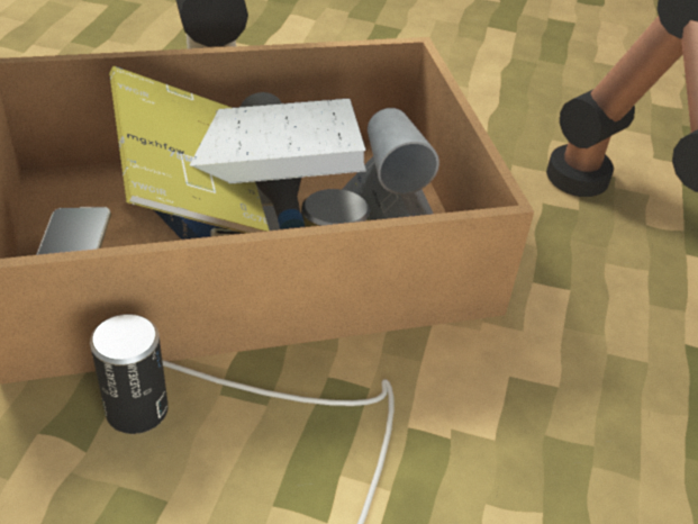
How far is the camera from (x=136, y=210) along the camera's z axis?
117.0cm

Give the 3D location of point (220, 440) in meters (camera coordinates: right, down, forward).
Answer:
(-0.137, 0.190, 0.910)

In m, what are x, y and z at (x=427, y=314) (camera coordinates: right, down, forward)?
(0.096, 0.064, 1.038)

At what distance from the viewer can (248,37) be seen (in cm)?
154.4

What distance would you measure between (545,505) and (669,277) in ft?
1.40

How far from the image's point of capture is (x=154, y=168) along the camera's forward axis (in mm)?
938

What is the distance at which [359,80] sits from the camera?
4.093 feet

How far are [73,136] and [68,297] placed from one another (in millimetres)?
393

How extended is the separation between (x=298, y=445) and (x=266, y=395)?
0.07 m

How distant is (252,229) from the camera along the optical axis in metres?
0.96

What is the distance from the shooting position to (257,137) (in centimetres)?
103.1

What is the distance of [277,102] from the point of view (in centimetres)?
114.6

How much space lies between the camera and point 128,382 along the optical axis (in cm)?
84.6

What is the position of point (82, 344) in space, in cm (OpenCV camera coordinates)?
(-28.9, 9.0, 93.4)

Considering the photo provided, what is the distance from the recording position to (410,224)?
3.047ft
